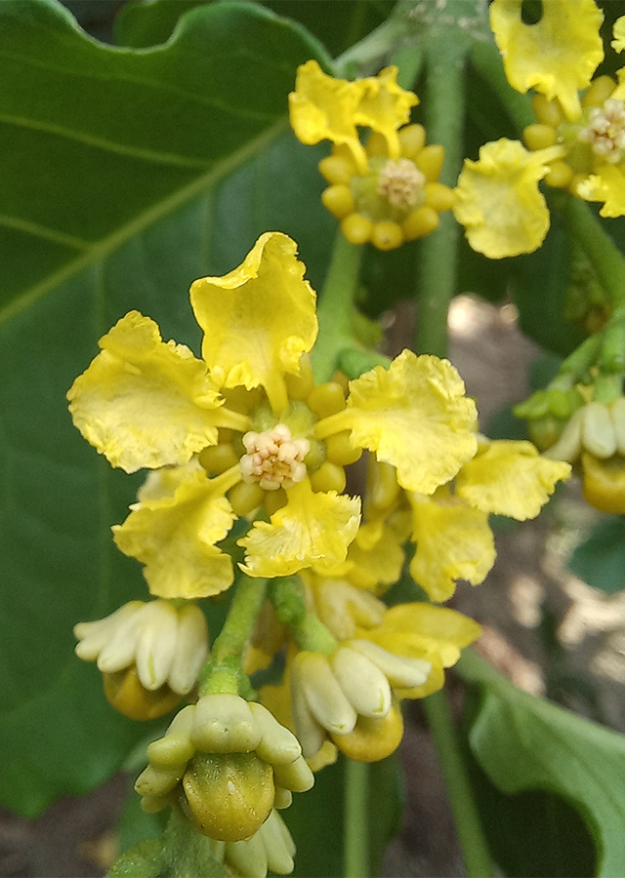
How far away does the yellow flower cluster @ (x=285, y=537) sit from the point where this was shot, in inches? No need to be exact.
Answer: 3 inches
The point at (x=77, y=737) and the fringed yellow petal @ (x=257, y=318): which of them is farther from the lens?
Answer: the point at (x=77, y=737)
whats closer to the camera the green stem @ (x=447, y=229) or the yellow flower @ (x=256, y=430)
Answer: the yellow flower
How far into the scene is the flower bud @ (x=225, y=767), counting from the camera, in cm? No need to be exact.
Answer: 7 centimeters
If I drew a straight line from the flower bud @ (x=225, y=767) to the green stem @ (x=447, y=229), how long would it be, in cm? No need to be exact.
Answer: 5 centimeters
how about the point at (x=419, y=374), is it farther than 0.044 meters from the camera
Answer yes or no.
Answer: yes
